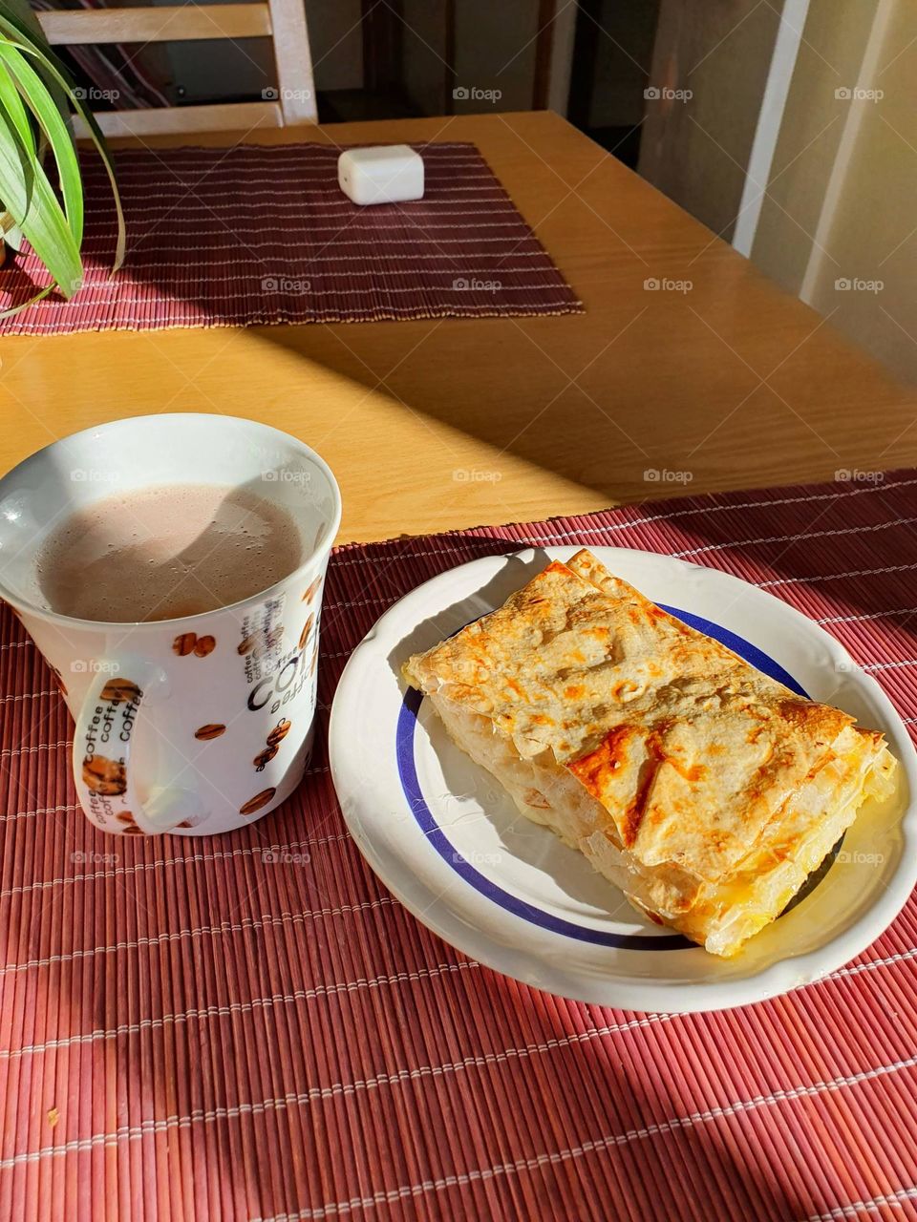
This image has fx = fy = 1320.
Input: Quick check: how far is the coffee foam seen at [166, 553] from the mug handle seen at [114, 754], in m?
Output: 0.069 meters
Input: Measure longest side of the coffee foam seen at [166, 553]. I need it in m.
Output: 0.076 meters
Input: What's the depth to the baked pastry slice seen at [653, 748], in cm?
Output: 36.6 centimeters
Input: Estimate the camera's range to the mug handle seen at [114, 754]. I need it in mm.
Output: 340 millimeters
